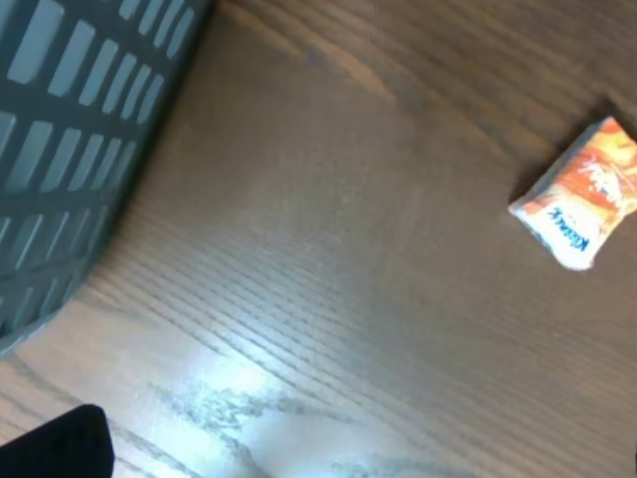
the grey basket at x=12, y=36 gripper-relative location: left 0.099 m / up 0.056 m / forward 0.089 m
end effector tip to the orange snack packet distance: 0.248 m
